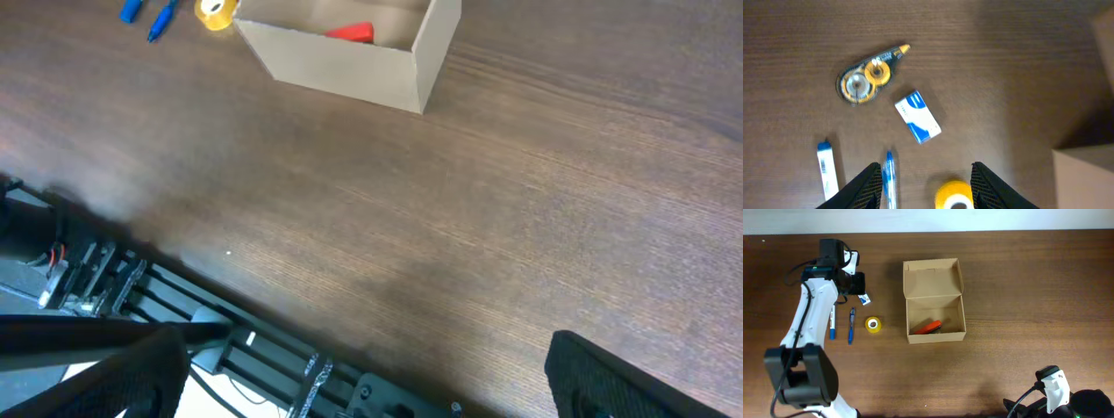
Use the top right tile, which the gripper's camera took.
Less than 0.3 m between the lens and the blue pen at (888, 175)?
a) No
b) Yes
b
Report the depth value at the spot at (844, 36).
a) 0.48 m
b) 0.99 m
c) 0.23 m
c
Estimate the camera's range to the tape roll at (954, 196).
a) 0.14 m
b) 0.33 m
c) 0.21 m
c
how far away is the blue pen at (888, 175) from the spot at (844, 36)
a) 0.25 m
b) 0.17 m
b
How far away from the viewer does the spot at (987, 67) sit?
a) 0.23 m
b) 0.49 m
a
